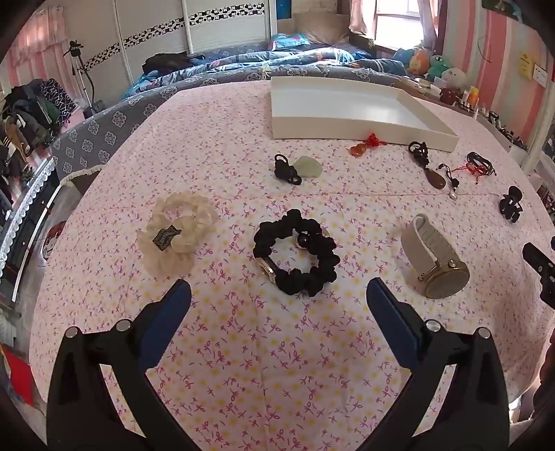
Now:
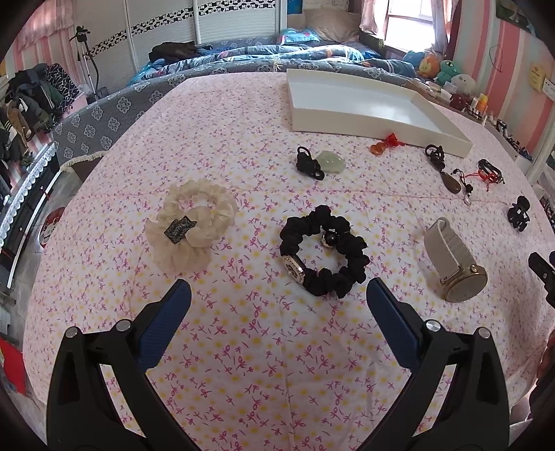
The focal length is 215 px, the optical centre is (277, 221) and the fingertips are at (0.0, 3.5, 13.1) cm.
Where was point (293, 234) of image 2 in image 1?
[265, 238]
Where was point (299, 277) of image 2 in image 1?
[271, 278]
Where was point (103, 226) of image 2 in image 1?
[100, 237]
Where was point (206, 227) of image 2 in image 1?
[187, 235]
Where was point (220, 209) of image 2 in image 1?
[199, 217]
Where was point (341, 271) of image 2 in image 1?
[311, 271]
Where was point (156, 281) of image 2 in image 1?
[147, 285]
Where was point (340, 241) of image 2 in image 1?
[311, 242]
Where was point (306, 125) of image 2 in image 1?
[285, 132]
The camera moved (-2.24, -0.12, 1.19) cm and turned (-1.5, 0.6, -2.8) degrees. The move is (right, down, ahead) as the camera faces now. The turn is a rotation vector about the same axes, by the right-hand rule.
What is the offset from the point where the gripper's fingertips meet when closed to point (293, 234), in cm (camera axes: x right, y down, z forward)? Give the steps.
In image 1: (265, 238)
Lens distortion: small
Without the rotation = (265, 238) rotated by (1.5, -0.6, 2.8) degrees = (262, 232)
Parallax in x = 262 - 293 = -31 px
Pixels from centre = 262 - 277 = -15 px
Depth = (focal length · move right - pixels from centre · move ahead) / parallax = (215 · (-2.24) - (-15) · 1.19) / (-31) = (-481.6 - (-17.85)) / (-31) = -463.75 / (-31) = 15.0 cm
Right of the camera = (x - centre x) · depth / focal length = (293 - 277) · 15.0 / 215 = 1.1 cm
Down from the camera = (y - centre y) · depth / focal length = (234 - 221) · 15.0 / 215 = 0.9 cm
From the fingertips = (right, down, depth) - fingertips = (1.1, 0.9, 15.0) - (0.0, 3.5, 13.1) = (1.1, -2.6, 1.9) cm
Between the fingers? no
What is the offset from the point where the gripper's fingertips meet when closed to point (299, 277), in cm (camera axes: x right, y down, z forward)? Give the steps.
In image 1: (271, 278)
Lens distortion: small
Without the rotation = (271, 278) rotated by (1.5, -0.6, 2.8) degrees = (266, 272)
Parallax in x = 266 - 299 = -33 px
Pixels from centre = 266 - 277 = -11 px
Depth = (focal length · move right - pixels from centre · move ahead) / parallax = (215 · (-2.24) - (-11) · 1.19) / (-33) = (-481.6 - (-13.09)) / (-33) = -468.51 / (-33) = 14.2 cm
Right of the camera = (x - centre x) · depth / focal length = (299 - 277) · 14.2 / 215 = 1.5 cm
Down from the camera = (y - centre y) · depth / focal length = (277 - 221) · 14.2 / 215 = 3.7 cm
From the fingertips = (right, down, depth) - fingertips = (1.5, 3.7, 14.2) - (0.0, 3.5, 13.1) = (1.5, 0.2, 1.1) cm
Between the fingers? maybe
